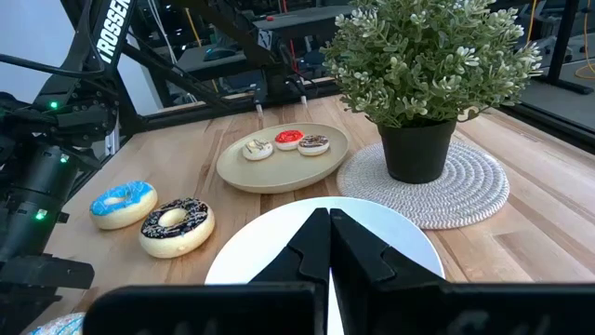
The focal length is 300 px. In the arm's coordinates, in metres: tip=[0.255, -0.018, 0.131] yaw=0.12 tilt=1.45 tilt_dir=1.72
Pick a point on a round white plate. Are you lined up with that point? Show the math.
Round white plate: at (244, 253)
Where the gripper would land if it went straight down: below the image
Gap right in the image ≈ -0.090 m
Gap up in the image ≈ 0.129 m
Image right, in the arm's axes = (cos(yaw), sin(yaw)) = (cos(0.12), sin(0.12)) = (0.993, 0.120)
Image up, in the arm's axes = (-sin(yaw), cos(yaw)) = (-0.120, 0.993)
Move = gap right × image right + gap up × image up = -0.090 × (0.993, 0.120) + 0.129 × (-0.120, 0.993) = (-0.105, 0.117) m
New position = tip + move = (0.255, -0.018) + (-0.105, 0.117) = (0.150, 0.099) m
Length of the move = √((-0.105)² + 0.117²) = 0.157 m
Lined up (within 0.02 m)? 0.157 ≥ 0.02, so no
